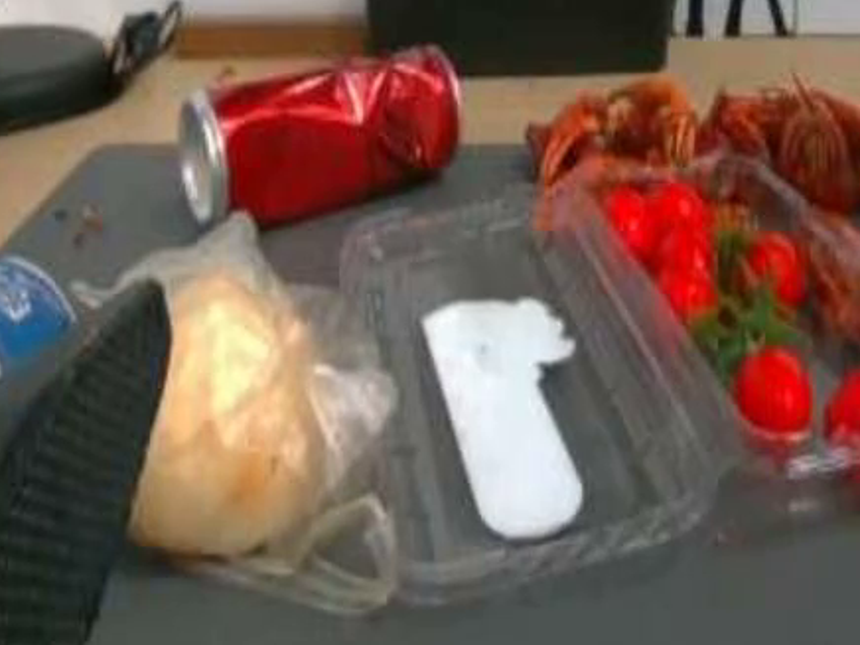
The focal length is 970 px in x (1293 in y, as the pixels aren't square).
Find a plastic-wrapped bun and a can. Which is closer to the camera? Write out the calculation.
Plastic-wrapped bun: pixel (235, 456), depth ≈ 27.7 cm
Can: pixel (314, 141), depth ≈ 48.7 cm
Comparison: 27.7 < 48.7
Closer: plastic-wrapped bun
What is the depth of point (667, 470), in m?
0.30
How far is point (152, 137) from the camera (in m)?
0.61
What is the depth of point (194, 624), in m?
0.27
